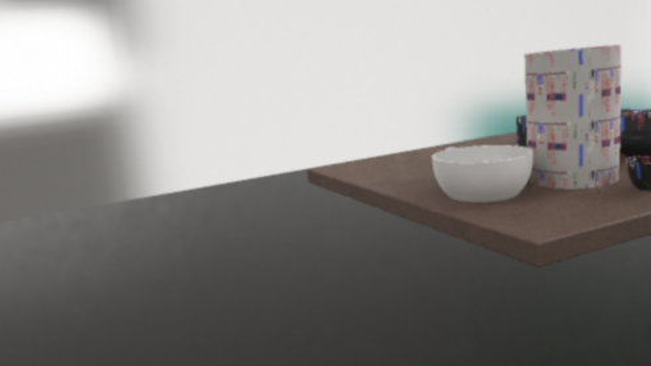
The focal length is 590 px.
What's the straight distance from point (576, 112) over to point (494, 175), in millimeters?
158mm.
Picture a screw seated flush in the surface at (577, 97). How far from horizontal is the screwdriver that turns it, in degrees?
0 deg.
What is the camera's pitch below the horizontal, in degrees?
12 deg.
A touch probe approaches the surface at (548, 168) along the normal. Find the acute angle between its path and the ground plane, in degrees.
2 deg.
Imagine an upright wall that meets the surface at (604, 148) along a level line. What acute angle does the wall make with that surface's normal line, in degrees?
89 deg.
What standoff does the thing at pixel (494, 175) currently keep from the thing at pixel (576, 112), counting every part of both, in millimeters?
18mm.
